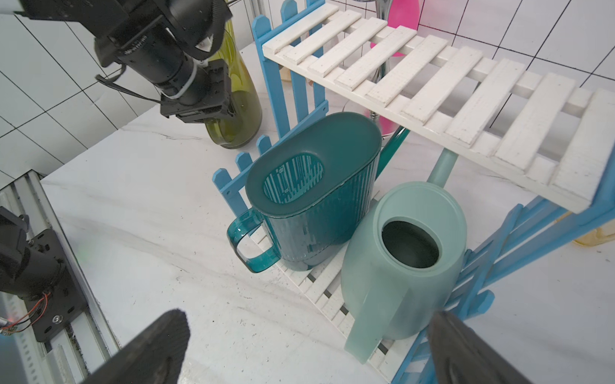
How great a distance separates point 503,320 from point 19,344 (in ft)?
2.349

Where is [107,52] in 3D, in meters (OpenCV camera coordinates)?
(-0.208, -0.136, 0.259)

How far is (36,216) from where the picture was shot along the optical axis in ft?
1.723

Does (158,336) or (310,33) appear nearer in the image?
(158,336)

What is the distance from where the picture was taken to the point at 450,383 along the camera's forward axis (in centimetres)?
8.6

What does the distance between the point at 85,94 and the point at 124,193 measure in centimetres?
25.8

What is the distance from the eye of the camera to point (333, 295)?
1.241 ft

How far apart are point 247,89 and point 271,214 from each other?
35.9cm

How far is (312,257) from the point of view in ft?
1.148

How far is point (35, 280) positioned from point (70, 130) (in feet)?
1.163

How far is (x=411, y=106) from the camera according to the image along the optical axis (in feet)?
0.605

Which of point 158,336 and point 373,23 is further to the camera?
point 373,23

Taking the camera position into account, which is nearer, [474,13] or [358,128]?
[358,128]

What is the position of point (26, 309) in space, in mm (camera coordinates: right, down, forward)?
(-461, 179, 430)

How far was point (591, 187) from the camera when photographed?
0.444ft

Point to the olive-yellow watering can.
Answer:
[244,109]

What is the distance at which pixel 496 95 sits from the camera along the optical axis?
0.178 m

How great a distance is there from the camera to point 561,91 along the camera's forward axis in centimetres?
17.3
